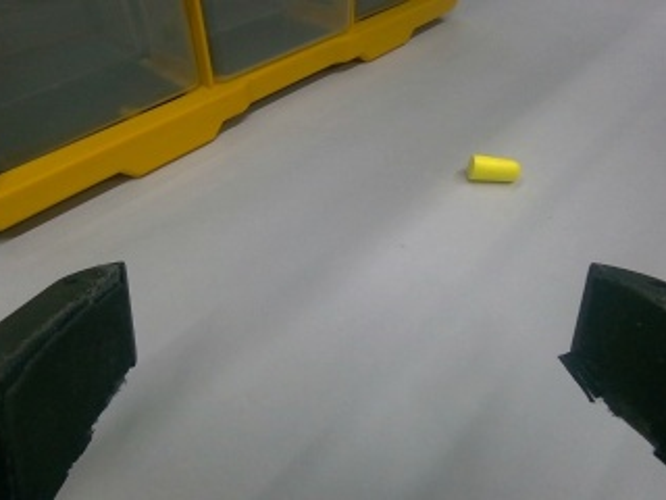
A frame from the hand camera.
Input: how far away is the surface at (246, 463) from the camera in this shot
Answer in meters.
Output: Roughly 0.136 m.
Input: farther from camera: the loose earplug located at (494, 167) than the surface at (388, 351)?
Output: yes
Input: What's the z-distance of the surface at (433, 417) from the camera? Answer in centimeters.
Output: It's about 14.8 cm away.
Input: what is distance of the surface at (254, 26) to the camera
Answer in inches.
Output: Approximately 9.9 in.
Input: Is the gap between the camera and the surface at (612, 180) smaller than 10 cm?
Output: no
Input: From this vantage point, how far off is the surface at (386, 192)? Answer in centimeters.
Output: It's roughly 22.8 cm from the lens.
